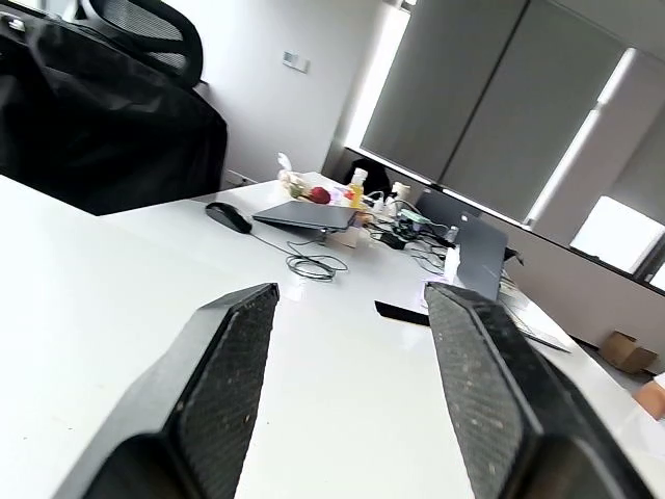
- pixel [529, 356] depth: 0.061 m
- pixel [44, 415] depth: 0.220 m
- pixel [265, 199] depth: 0.976 m
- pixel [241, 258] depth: 0.558 m
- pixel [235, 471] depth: 0.070 m
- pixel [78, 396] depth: 0.241 m
